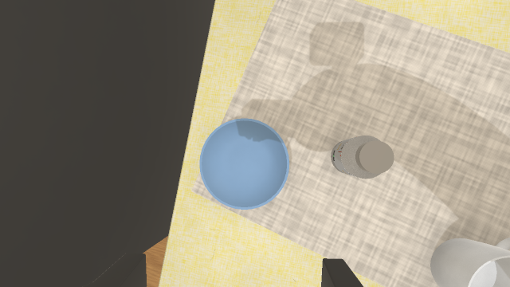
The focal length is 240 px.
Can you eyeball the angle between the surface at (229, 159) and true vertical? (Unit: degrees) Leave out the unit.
90
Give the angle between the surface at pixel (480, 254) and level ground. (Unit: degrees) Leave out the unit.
87
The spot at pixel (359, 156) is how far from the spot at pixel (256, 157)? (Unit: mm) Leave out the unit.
143
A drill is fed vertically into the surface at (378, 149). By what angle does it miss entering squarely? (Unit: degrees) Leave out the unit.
0
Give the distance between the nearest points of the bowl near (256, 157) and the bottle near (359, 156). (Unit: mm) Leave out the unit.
55
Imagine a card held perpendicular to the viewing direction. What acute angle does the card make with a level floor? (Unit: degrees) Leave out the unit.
8
